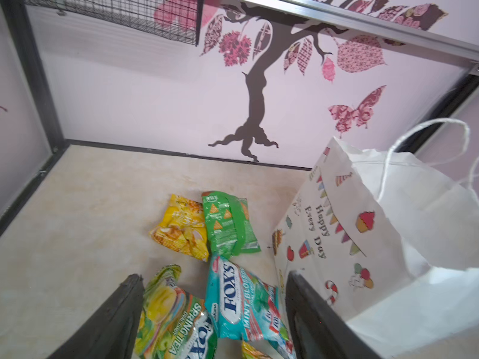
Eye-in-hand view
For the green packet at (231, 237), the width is 9.3 cm.
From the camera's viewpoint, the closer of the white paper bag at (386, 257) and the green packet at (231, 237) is the white paper bag.
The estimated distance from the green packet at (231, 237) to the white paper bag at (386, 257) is 25.0 cm.
